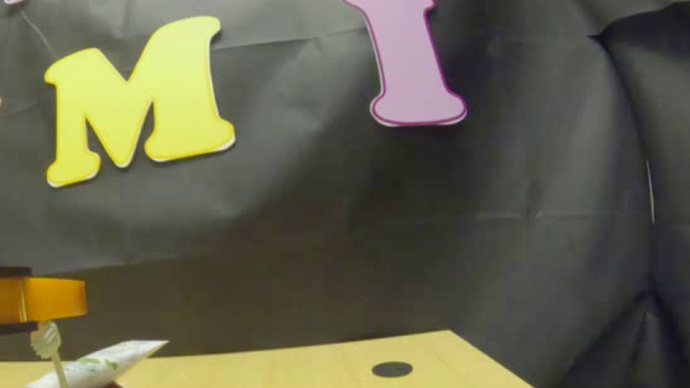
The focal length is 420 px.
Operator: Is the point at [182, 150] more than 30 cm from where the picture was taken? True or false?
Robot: true
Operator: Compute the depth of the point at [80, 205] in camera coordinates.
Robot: 58.9 cm
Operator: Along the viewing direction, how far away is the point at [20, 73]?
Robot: 63.3 cm
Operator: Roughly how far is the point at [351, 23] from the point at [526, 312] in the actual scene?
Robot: 60.4 cm
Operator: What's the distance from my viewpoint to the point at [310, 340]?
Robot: 60.6 cm
